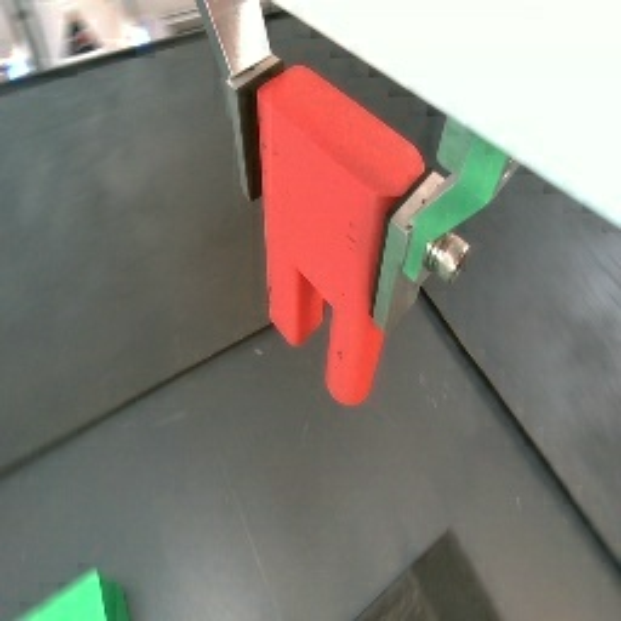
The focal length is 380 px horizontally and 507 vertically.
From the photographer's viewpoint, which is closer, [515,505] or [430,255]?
[430,255]

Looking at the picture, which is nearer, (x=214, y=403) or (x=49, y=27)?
(x=214, y=403)

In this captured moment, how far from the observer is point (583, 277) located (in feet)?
1.094

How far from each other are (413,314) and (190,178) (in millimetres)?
251

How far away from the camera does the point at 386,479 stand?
330 millimetres

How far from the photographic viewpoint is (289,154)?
0.136 metres

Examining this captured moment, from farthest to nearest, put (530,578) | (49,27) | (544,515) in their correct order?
(49,27), (544,515), (530,578)

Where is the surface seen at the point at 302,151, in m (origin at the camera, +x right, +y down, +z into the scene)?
(0.000, -0.041, 0.130)

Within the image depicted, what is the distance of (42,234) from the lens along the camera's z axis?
300 mm

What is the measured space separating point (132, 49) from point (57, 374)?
0.220m

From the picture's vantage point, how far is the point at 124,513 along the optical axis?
1.003 feet

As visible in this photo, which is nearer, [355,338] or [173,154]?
[355,338]

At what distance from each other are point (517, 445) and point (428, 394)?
0.087 m

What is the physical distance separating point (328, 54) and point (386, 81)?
0.072 metres

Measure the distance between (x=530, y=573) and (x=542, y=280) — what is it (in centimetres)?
19.2

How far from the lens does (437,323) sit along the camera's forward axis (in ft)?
1.341

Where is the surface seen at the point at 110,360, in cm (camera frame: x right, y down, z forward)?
(-17.0, 3.3, 33.1)

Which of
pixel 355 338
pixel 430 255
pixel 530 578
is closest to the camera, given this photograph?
pixel 430 255

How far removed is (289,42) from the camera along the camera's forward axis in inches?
14.22

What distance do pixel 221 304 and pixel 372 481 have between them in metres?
0.184

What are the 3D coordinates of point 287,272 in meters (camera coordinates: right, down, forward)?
(-0.007, -0.013, 0.175)

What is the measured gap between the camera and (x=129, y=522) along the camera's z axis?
0.302 m

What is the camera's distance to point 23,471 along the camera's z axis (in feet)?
1.036
